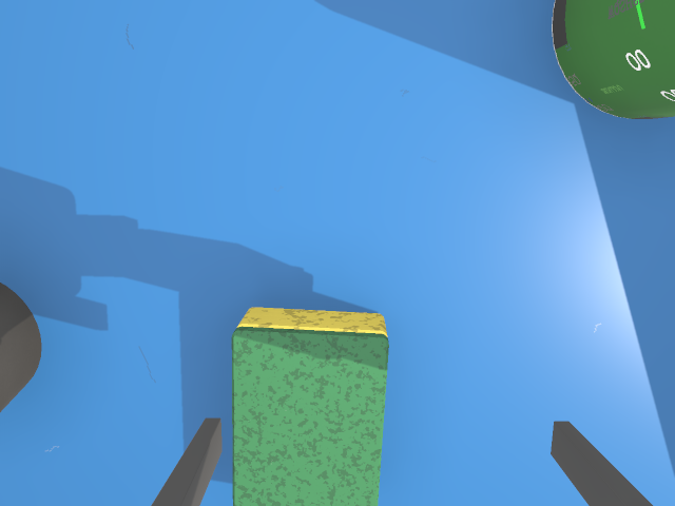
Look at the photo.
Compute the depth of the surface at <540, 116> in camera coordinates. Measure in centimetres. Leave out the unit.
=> 18.7
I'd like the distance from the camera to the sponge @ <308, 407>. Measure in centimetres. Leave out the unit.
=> 18.4
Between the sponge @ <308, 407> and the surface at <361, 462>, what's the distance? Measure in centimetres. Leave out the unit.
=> 3.2
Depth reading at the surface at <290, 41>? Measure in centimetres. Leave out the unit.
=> 18.4
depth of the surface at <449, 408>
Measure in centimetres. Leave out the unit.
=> 21.5
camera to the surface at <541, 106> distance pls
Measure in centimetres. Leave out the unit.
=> 18.6
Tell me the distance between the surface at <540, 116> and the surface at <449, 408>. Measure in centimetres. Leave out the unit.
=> 13.2
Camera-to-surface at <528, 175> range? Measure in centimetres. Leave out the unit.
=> 19.2
